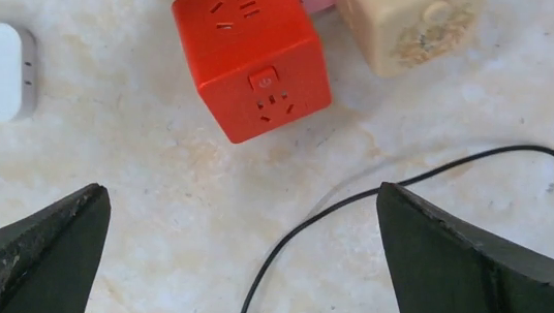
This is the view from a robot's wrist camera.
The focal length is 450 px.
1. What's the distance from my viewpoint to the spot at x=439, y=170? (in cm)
28.4 cm
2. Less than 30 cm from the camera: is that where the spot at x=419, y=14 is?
yes
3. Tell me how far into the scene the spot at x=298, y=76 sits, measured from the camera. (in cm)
20.5 cm
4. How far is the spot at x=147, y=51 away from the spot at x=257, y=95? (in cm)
12.1 cm
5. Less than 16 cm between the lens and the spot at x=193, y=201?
no
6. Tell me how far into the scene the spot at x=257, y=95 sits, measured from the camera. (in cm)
20.6 cm
